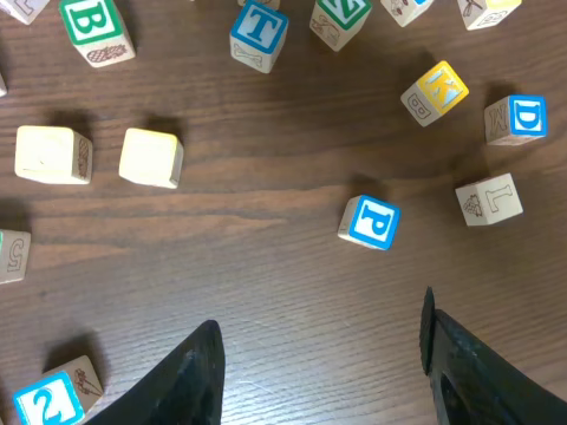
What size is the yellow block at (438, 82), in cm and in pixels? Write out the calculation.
Physical size: about 2.8 cm
Edge pixels: (430, 71), (455, 102)
Size in pixels = sqrt((455 - 430)^2 + (102 - 71)^2) = 40 px
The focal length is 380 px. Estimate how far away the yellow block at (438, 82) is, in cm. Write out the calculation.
Distance from the camera = focal length * physical size / size in pixels = 380 * 2.8 / 40 = 26.6 cm
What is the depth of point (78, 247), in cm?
24.8
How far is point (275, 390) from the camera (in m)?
0.263
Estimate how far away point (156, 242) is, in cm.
25.6
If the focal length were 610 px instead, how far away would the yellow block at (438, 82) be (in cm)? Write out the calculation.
Distance from the camera = focal length * physical size / size in pixels = 610 * 2.8 / 40 = 42.7 cm
